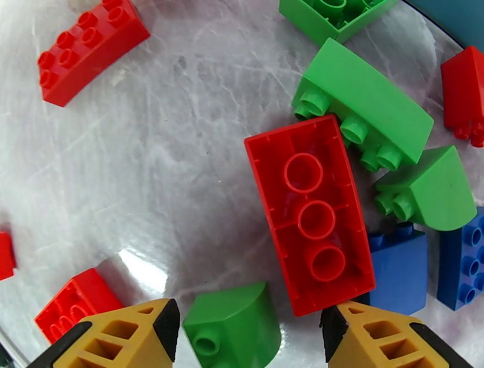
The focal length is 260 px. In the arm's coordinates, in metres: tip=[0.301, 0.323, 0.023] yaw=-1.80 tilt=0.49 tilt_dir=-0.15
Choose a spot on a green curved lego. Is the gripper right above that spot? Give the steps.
Green curved lego: at (233, 329)
Going straight down, the gripper lands at: (254, 312)
Offset right in the image: about -0.006 m
Offset up in the image: about 0.000 m
Image right, in the arm's axes = (cos(yaw), sin(yaw)) = (cos(-1.80), sin(-1.80)) = (-0.227, -0.974)
Image up, in the arm's axes = (-sin(yaw), cos(yaw)) = (0.974, -0.227)
Move = offset right * image right + offset up * image up = -0.006 * (-0.227, -0.974) + 0.000 * (0.974, -0.227) = (0.001, 0.006) m
Goal = tip + move = (0.301, 0.323) + (0.001, 0.006) = (0.302, 0.329) m
Distance to move = sqrt(0.001^2 + 0.006^2) = 0.006 m
Lined up (within 0.02 m)? 0.006 < 0.02, so yes
